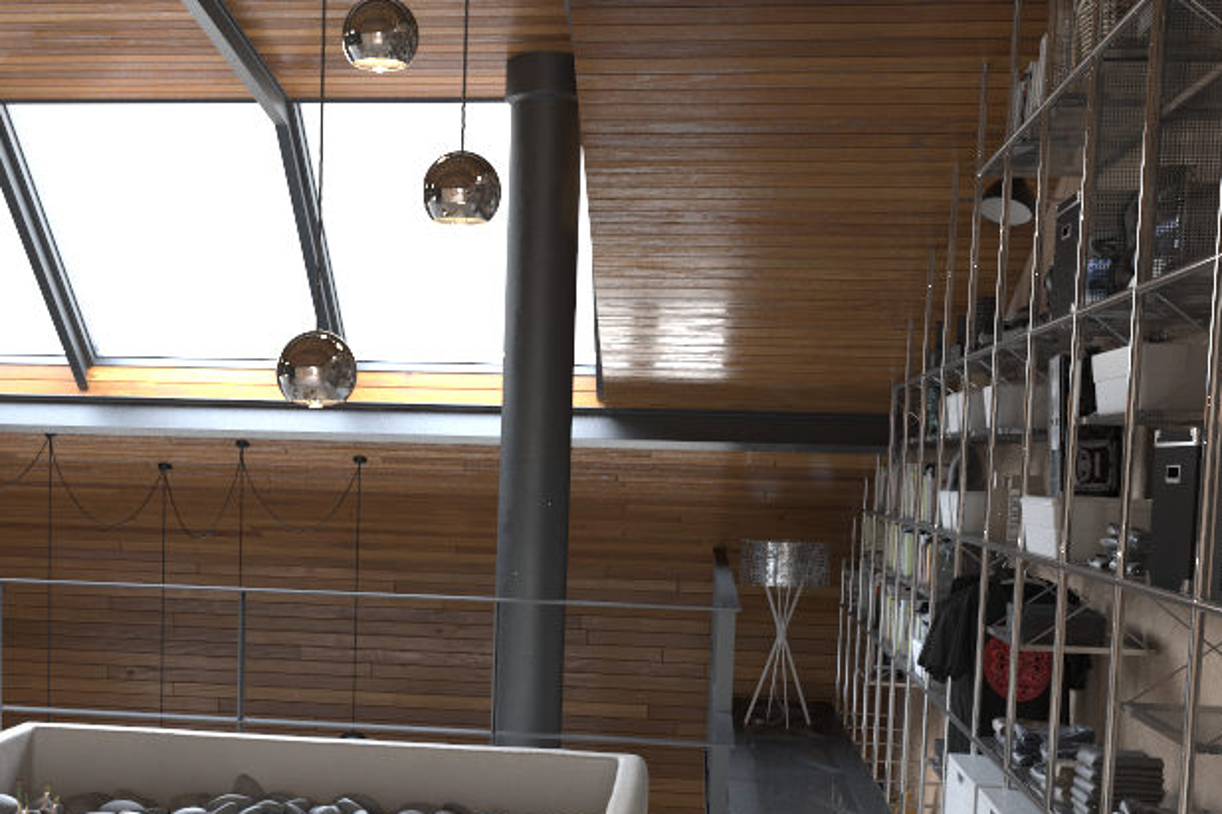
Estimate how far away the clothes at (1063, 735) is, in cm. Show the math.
Endpoints: (1014, 734), (1095, 735)
True size ~ 22.3 cm
Size in pixels = sqrt((1095 - 1014)**2 + (735 - 734)**2) = 81 px
Focal length ~ 1760 px
Distance = focal length * true size / size in pixels = 1760 * 22.3 / 81 = 484.5 cm
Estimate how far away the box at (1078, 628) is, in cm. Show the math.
Endpoints: (1020, 622), (1106, 627)
True size ~ 23.4 cm
Size in pixels = sqrt((1106 - 1020)**2 + (627 - 622)**2) = 86 px
Distance = focal length * true size / size in pixels = 1760 * 23.4 / 86 = 478.9 cm
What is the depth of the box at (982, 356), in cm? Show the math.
Endpoints: (951, 358), (1022, 358)
True size ~ 25.7 cm
Size in pixels = 1022 - 951 = 71 px
Distance = focal length * true size / size in pixels = 1760 * 25.7 / 71 = 637.1 cm
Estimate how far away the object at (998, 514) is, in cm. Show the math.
Endpoints: (938, 500), (1053, 500)
True size ~ 38.0 cm
Size in pixels = 1053 - 938 = 115 px
Distance = focal length * true size / size in pixels = 1760 * 38.0 / 115 = 581.6 cm
